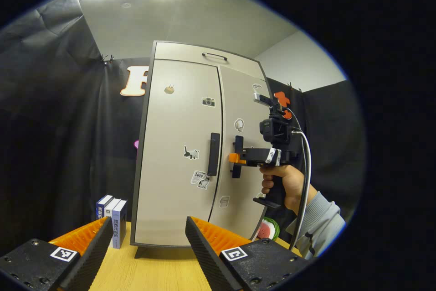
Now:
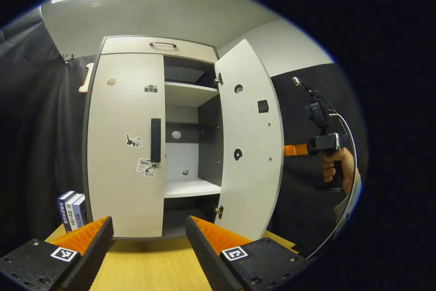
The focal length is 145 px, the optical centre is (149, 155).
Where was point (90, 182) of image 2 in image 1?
[141, 190]
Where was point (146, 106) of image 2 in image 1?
[203, 118]
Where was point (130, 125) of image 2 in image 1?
[188, 136]
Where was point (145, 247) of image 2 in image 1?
[178, 255]
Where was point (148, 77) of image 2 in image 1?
[205, 89]
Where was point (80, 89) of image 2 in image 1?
[122, 92]
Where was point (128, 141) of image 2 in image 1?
[186, 152]
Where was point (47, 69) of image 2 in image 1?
[88, 67]
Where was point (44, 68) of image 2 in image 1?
[86, 65]
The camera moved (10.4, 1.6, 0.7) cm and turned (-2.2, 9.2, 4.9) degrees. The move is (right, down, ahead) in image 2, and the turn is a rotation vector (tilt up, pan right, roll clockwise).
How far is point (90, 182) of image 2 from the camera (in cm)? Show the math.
Same point in image 1: (141, 190)
Lens distortion: too large to triangulate
Depth by eye ~ 44.0 cm
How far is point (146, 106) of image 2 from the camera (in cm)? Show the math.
Same point in image 1: (203, 118)
Lens distortion: too large to triangulate
Depth by eye ~ 44.7 cm
